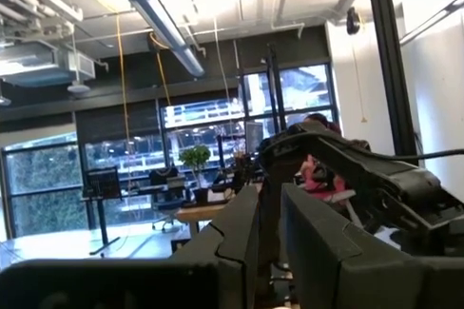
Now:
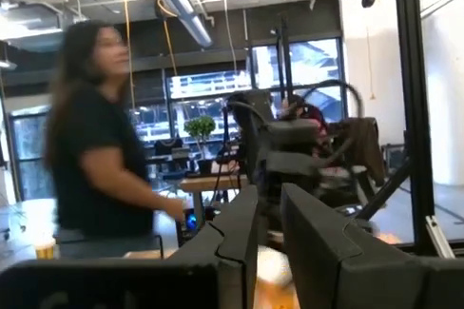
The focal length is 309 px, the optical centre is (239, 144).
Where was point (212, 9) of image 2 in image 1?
[203, 40]
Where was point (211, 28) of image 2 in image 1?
[203, 58]
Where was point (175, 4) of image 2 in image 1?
[167, 37]
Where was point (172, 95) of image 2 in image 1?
[166, 124]
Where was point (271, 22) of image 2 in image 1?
[261, 51]
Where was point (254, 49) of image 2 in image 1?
[245, 77]
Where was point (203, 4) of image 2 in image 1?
[194, 36]
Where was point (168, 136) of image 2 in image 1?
[163, 165]
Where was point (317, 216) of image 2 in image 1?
on the gripper
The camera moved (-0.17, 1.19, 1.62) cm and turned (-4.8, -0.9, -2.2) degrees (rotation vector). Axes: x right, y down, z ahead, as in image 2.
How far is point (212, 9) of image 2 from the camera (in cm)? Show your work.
Match in image 1: (203, 40)
Lens distortion: small
Corrected for the turn = (203, 40) rotated by (4.8, 0.9, 2.2) degrees = (211, 9)
Disparity in x = 211 − 212 = -1 px, too small to triangulate
Depth by eye ≈ 456.4 cm
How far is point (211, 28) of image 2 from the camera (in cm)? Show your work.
Match in image 1: (203, 58)
Lens distortion: small
Corrected for the turn = (203, 58) rotated by (4.8, 0.9, 2.2) degrees = (211, 28)
Disparity in x = 211 − 211 = 0 px, too small to triangulate
Depth by eye ≈ 464.6 cm
